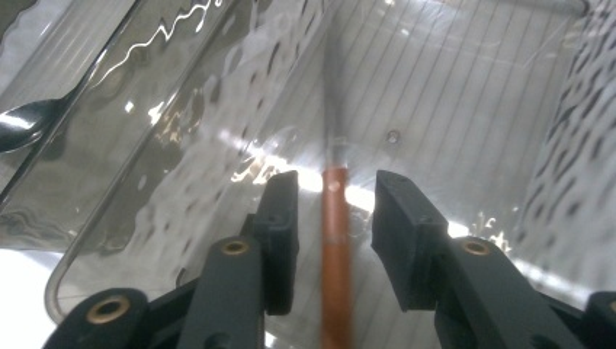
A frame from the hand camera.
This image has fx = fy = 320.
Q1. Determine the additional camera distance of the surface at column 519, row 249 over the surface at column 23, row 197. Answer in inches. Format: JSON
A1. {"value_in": 1.2}

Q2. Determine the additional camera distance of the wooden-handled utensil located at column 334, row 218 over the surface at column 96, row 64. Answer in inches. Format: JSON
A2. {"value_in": 1.7}

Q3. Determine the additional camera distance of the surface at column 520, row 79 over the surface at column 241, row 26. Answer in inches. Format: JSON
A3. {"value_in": 1.9}

